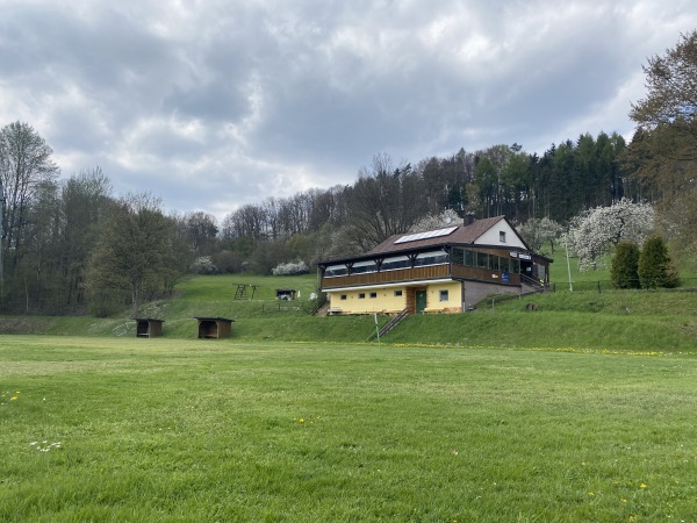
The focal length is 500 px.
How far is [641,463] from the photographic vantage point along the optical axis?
515 cm

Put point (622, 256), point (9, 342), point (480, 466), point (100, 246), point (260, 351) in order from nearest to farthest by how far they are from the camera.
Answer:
point (480, 466)
point (260, 351)
point (9, 342)
point (622, 256)
point (100, 246)

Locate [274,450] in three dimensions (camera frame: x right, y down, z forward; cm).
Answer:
(-79, 203, 532)

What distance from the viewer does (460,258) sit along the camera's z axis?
3881cm

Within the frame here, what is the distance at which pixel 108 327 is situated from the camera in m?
50.2

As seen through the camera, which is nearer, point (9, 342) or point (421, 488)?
point (421, 488)

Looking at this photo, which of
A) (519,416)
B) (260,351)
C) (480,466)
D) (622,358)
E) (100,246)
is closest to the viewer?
(480,466)

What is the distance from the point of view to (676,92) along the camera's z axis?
25.7 metres

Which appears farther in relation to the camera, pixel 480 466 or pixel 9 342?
pixel 9 342

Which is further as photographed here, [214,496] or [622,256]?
[622,256]

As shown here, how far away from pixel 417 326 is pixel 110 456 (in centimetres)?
3127

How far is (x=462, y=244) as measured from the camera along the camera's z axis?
39.0 metres

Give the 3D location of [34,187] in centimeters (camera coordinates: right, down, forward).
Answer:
(-3635, -853, 5738)

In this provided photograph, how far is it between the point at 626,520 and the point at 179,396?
6.89 m

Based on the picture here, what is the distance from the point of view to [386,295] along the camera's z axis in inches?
1700

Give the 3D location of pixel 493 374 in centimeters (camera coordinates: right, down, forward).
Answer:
(371, 291, 1273)

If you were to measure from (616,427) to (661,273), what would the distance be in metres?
34.3

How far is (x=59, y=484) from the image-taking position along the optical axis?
413cm

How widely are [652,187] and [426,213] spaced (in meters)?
35.8

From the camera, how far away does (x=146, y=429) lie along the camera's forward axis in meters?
6.15

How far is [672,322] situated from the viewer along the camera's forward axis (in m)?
26.4

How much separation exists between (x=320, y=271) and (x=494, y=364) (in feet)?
130

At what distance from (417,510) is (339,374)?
859 centimetres
